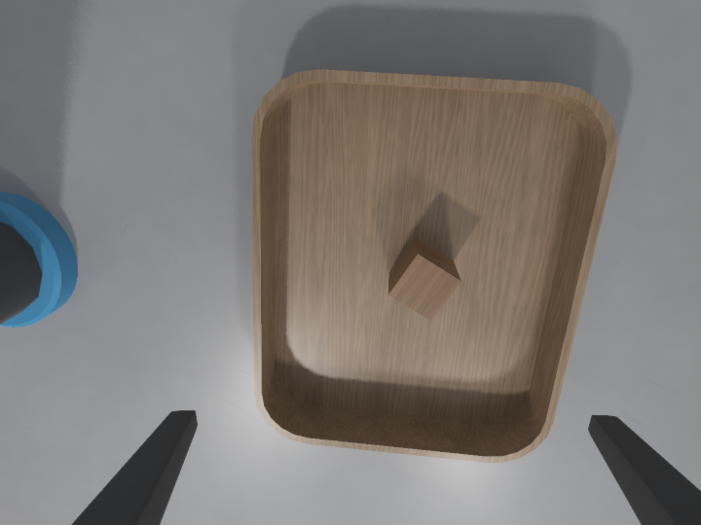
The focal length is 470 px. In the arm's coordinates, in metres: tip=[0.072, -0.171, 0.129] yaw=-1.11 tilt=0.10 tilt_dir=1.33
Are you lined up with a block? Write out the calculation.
Block: pixel (423, 279)
Going straight down, the gripper lands at: (393, 219)
Offset right in the picture ~ 0.018 m
Offset up in the picture ~ -0.025 m
Picture right, in the arm's axes = (cos(yaw), sin(yaw)) = (cos(-1.11), sin(-1.11)) = (0.445, -0.896)
Picture up, in the arm's axes = (-sin(yaw), cos(yaw)) = (0.896, 0.445)
Move = offset right * picture right + offset up * picture up = 0.018 * (0.445, -0.896) + (-0.025) * (0.896, 0.445) = (-0.014, -0.027) m
New position = tip + move = (0.072, -0.171) + (-0.014, -0.027) = (0.058, -0.198) m
Length of the move = sqrt((-0.014)**2 + (-0.027)**2) = 0.030 m
Lined up (within 0.02 m)? 0.030 >= 0.02, so no
